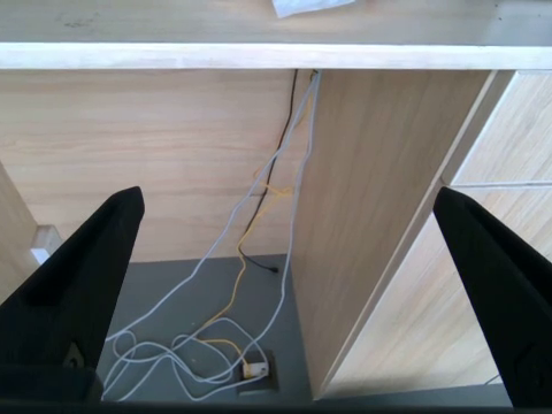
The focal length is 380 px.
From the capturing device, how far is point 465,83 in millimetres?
372

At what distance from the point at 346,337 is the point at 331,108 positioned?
439 millimetres

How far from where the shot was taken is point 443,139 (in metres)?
0.411

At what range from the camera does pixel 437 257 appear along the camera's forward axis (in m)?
0.501

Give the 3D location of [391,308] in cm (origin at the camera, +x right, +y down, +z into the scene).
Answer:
(17.7, 15.6, 59.1)

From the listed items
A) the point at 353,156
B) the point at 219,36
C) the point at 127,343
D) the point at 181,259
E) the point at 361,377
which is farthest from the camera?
the point at 181,259

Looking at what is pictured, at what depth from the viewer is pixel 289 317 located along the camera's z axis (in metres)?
1.147

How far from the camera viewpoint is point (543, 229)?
404mm

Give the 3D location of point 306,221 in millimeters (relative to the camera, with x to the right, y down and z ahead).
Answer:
(80, 40, 1005)

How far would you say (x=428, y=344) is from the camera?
27.05 inches

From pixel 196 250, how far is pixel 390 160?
82.6 centimetres

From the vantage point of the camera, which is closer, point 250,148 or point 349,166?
point 349,166

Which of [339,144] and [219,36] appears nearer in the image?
[219,36]

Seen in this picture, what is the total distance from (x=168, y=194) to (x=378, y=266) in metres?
0.651

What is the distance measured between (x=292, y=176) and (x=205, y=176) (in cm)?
22.8

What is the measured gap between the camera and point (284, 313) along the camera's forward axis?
1154 mm

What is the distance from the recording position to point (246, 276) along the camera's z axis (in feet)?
4.020

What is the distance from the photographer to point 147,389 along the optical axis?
1004 mm

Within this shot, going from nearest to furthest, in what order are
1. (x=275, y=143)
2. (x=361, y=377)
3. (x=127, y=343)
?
(x=361, y=377)
(x=275, y=143)
(x=127, y=343)

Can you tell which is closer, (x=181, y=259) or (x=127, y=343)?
(x=127, y=343)

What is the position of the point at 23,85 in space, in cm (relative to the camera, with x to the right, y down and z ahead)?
(-51.1, -24.6, 77.3)

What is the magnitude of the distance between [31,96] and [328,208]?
0.660m

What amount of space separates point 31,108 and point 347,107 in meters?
0.659
